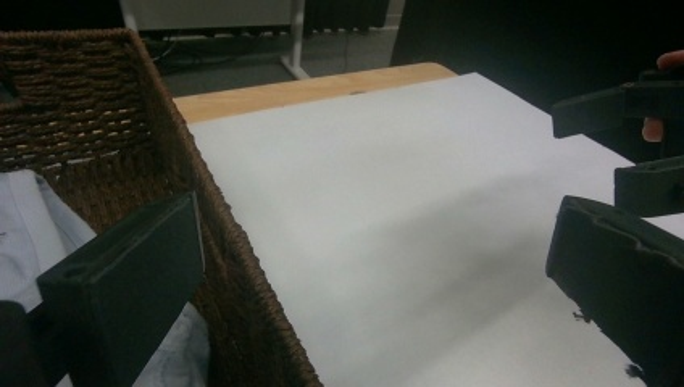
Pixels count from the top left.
Q1. closer to camera: point (133, 370) or point (515, 247)?
A1. Point (133, 370) is in front.

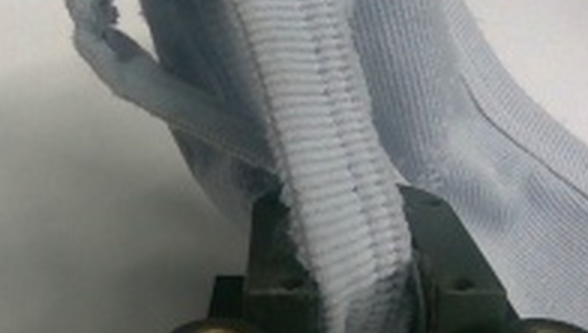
Q2. closer to camera: point (403, 319) or point (28, 148)?
A2. Point (403, 319) is in front.

